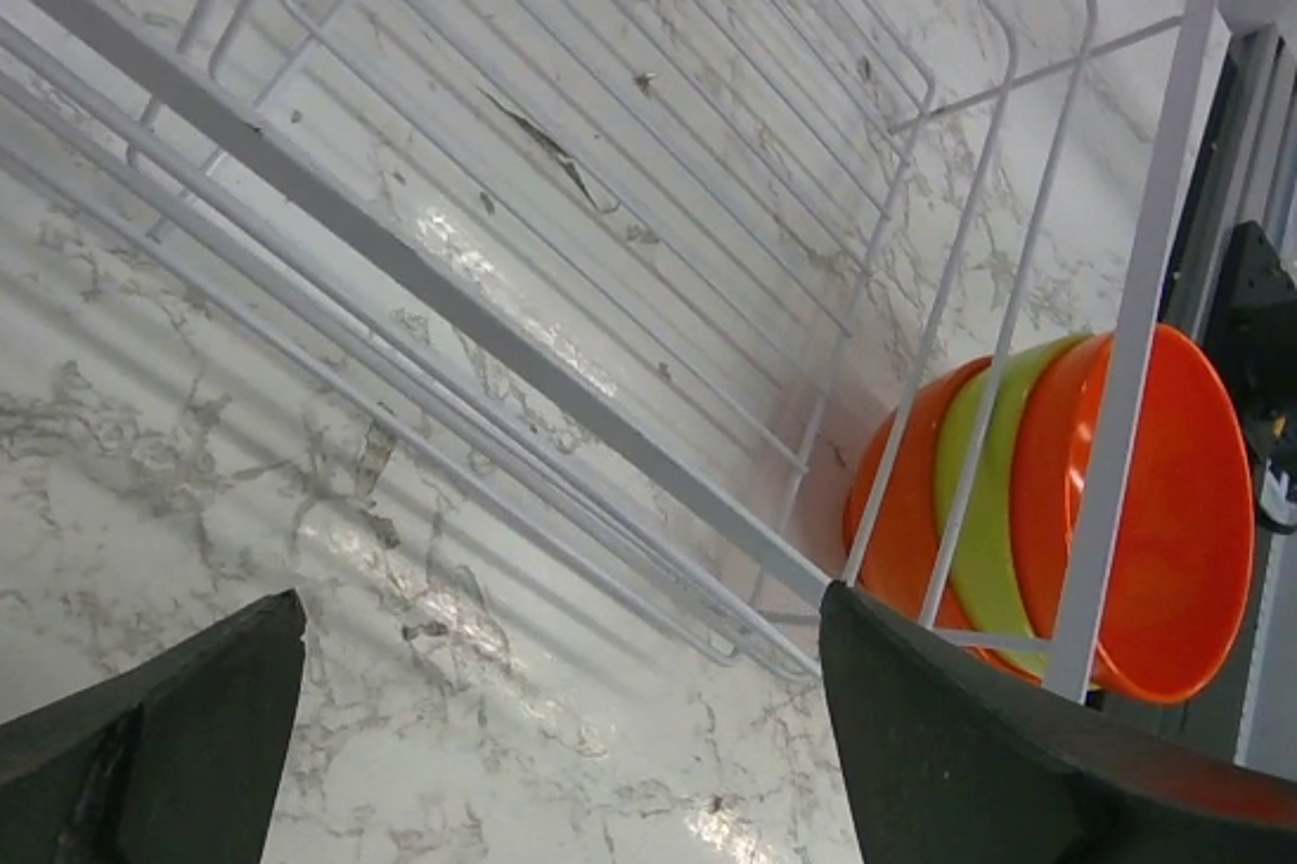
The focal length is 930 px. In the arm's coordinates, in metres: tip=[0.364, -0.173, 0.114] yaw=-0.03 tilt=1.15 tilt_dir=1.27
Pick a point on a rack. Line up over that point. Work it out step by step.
Rack: at (552, 190)
Where the gripper would land: (360, 637)
Gap right in the image ≈ 0.057 m
Gap up in the image ≈ 0.141 m
Image right, in the arm's axes = (cos(yaw), sin(yaw)) = (cos(-0.03), sin(-0.03)) = (1.000, -0.030)
Image up, in the arm's axes = (-sin(yaw), cos(yaw)) = (0.030, 1.000)
Move = gap right · image right + gap up · image up = 0.057 · (1.000, -0.030) + 0.141 · (0.030, 1.000) = (0.061, 0.139) m
New position = tip + move = (0.364, -0.173) + (0.061, 0.139) = (0.425, -0.034) m
Length of the move = √(0.061² + 0.139²) = 0.152 m
Lined up already (within 0.02 m)? 0.152 ≥ 0.02, so no
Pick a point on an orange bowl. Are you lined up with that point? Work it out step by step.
Orange bowl: at (1179, 585)
Where the gripper would land: (360, 637)
Gap right in the image ≈ 0.251 m
Gap up in the image ≈ 0.017 m
Image right, in the arm's axes = (cos(yaw), sin(yaw)) = (cos(-0.03), sin(-0.03)) = (1.000, -0.030)
Image up, in the arm's axes = (-sin(yaw), cos(yaw)) = (0.030, 1.000)
Move = gap right · image right + gap up · image up = 0.251 · (1.000, -0.030) + 0.017 · (0.030, 1.000) = (0.252, 0.009) m
New position = tip + move = (0.364, -0.173) + (0.252, 0.009) = (0.616, -0.164) m
Length of the move = √(0.252² + 0.009²) = 0.252 m
Lined up (within 0.02 m)? 0.252 ≥ 0.02, so no
